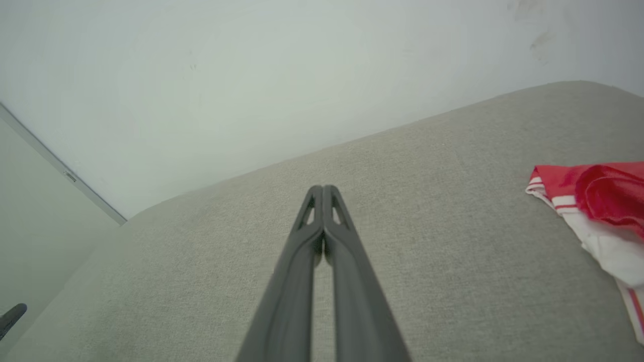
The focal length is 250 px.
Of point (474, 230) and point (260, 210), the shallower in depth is point (474, 230).
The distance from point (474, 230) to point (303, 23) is 525 millimeters.
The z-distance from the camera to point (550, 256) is 193 millimeters.
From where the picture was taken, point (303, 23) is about 534 millimeters away.
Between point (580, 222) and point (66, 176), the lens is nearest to point (580, 222).
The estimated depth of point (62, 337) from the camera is 356 millimeters.
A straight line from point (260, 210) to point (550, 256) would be 357 millimeters long.
